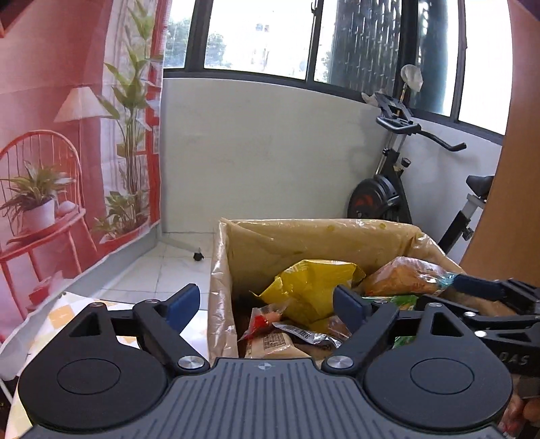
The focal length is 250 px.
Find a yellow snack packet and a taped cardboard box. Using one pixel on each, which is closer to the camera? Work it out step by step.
Yellow snack packet: pixel (306, 285), depth ~ 26.9 cm
Taped cardboard box: pixel (252, 252), depth ~ 30.8 cm
Compare the depths: 26.9 < 30.8
Closer to the camera: yellow snack packet
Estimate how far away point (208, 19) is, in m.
1.128
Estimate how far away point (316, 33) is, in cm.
127.5
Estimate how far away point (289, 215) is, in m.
1.701
